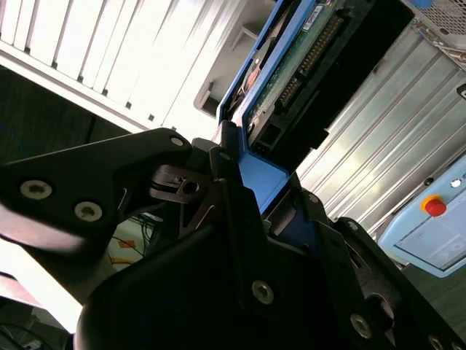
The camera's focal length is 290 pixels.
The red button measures 3.0 centimeters across.
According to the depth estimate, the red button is 47.9 centimeters from the camera.
